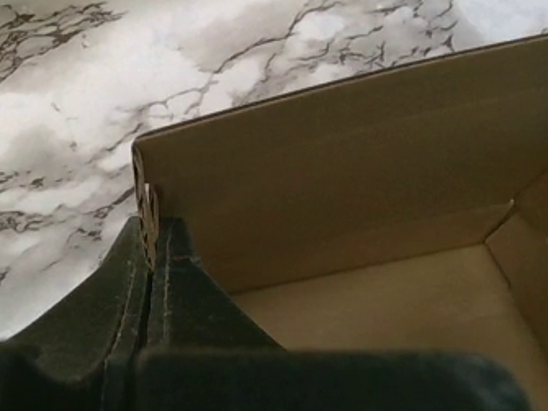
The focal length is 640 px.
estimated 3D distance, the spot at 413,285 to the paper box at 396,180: 7 cm
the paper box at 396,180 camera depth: 17 cm
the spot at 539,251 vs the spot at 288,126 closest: The spot at 288,126
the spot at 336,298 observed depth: 22 cm
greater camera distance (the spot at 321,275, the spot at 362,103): The spot at 321,275
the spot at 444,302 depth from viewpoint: 22 cm
